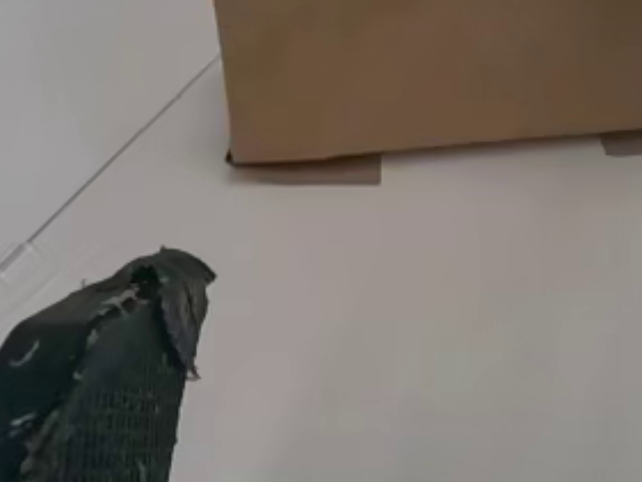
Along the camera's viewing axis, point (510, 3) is 12.4 inches out.
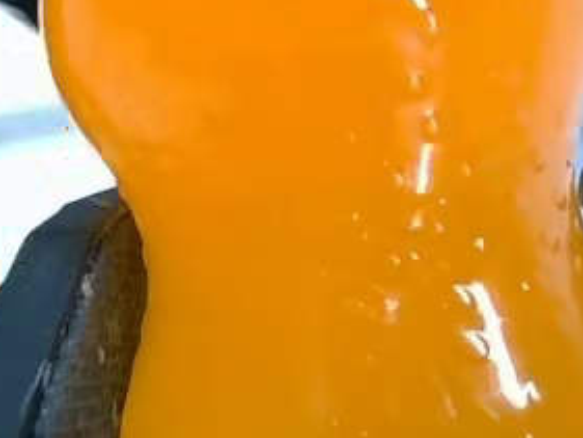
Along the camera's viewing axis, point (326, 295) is 3.0 inches out.
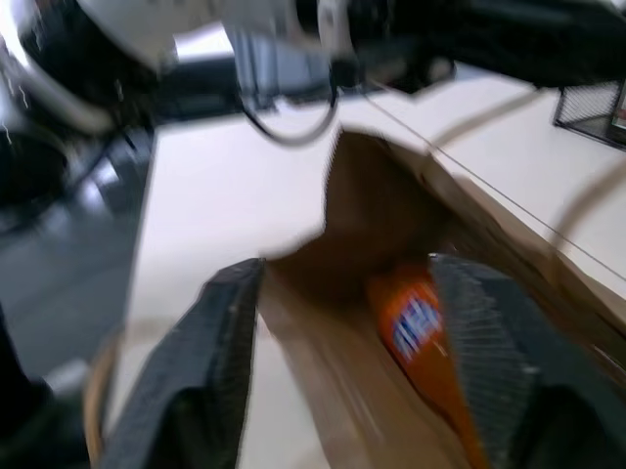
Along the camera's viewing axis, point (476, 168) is 17.9 inches out.
